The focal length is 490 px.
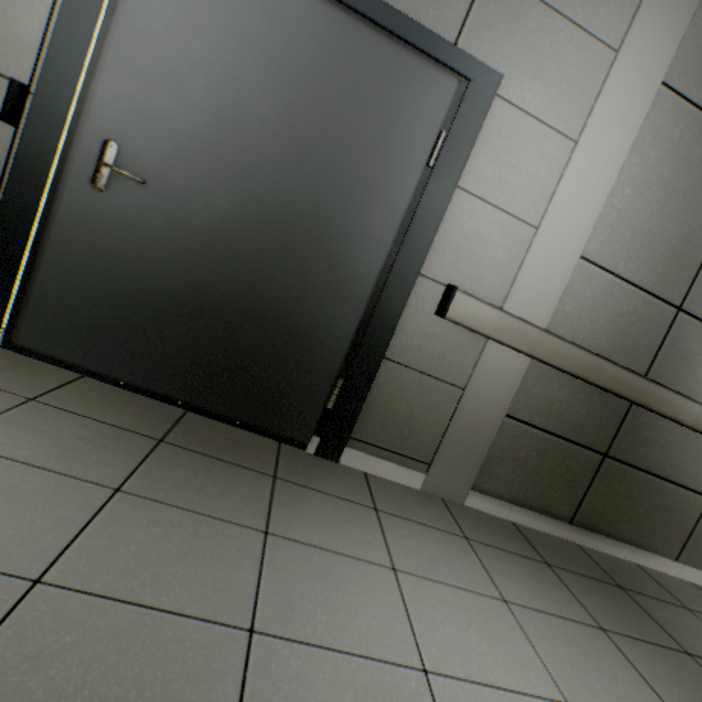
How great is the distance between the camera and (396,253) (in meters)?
2.60

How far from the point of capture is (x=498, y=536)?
2530mm

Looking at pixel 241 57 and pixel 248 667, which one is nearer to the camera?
pixel 248 667

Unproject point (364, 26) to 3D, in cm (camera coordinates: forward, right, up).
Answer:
(243, 8, 152)

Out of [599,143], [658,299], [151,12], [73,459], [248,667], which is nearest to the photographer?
[248,667]

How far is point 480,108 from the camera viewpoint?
2510mm

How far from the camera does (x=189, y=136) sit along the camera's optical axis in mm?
2439

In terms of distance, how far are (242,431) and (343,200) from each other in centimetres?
130

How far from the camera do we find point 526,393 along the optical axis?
2.79 m

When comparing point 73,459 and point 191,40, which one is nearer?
point 73,459

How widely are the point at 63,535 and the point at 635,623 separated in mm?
2373

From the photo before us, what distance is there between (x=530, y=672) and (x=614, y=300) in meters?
2.11

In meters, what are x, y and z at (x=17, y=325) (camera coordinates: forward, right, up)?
(2.49, -1.55, 0.11)

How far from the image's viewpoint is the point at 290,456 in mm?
2541

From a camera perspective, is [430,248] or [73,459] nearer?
[73,459]

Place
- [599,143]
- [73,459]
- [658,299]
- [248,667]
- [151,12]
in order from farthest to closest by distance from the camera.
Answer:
[658,299], [599,143], [151,12], [73,459], [248,667]

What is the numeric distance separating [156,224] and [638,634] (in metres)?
2.94

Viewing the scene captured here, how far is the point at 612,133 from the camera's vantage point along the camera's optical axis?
8.49 ft

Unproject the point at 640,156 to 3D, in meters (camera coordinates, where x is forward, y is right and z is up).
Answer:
(2.65, 1.62, 1.08)

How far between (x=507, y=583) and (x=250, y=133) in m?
2.39

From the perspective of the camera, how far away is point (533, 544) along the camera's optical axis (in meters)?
2.62

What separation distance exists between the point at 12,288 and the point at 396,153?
192 centimetres

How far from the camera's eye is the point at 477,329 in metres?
2.65
